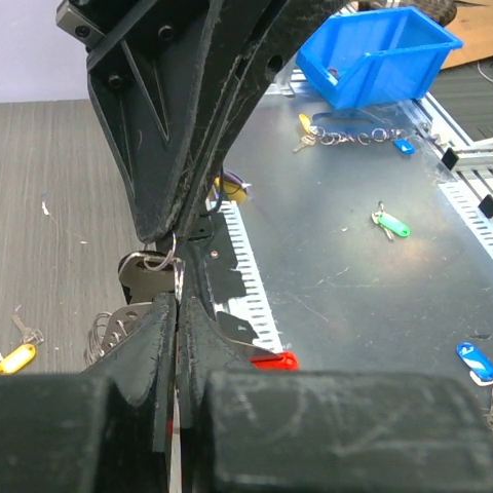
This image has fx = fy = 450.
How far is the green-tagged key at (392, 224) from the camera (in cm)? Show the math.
True span ≈ 4.8 cm
Edges: (378, 216), (409, 233)
Span in the image = √((409 − 378)² + (233 − 216)²) = 35 px
Depth = focal length × true span ÷ span in the image = 450 × 4.8 ÷ 35 = 61.7 cm
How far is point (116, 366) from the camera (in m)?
0.085
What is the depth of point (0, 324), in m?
0.522
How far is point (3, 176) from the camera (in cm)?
68.4
